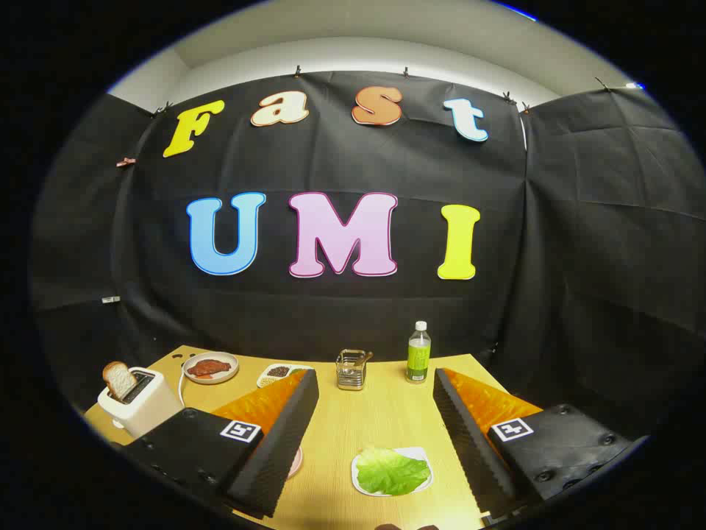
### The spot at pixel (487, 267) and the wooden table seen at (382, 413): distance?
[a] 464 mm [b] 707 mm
[b] 707 mm

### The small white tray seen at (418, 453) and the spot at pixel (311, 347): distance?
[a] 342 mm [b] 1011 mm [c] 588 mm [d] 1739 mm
[c] 588 mm

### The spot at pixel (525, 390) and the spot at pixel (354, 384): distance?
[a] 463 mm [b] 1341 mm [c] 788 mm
[c] 788 mm

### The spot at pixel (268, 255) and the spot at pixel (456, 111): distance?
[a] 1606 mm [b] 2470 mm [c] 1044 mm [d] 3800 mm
[c] 1044 mm

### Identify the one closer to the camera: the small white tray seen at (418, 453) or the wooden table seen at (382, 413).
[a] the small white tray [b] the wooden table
[a] the small white tray

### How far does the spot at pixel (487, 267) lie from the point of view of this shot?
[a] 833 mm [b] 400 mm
[a] 833 mm

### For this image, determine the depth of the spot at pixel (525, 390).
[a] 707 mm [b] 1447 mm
[a] 707 mm

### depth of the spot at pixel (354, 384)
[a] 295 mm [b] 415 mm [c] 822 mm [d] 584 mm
[d] 584 mm

